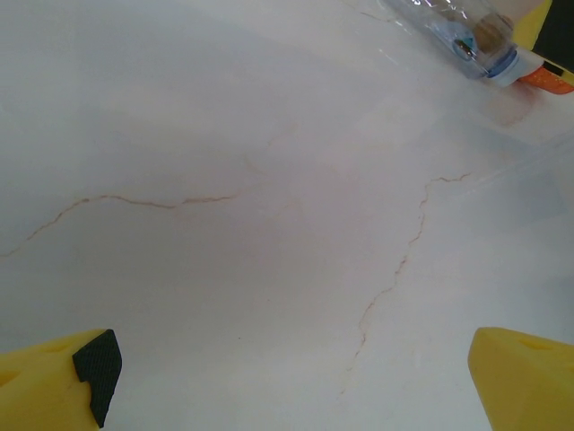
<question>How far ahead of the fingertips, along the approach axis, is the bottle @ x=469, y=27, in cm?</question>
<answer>34.2</answer>
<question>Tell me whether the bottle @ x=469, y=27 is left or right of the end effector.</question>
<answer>right</answer>
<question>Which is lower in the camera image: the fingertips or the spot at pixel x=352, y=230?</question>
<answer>the fingertips</answer>
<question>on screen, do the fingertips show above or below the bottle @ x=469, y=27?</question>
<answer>below</answer>
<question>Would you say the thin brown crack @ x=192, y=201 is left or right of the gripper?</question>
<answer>left</answer>
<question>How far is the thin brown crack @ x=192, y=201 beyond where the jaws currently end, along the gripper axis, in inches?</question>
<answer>3.7</answer>
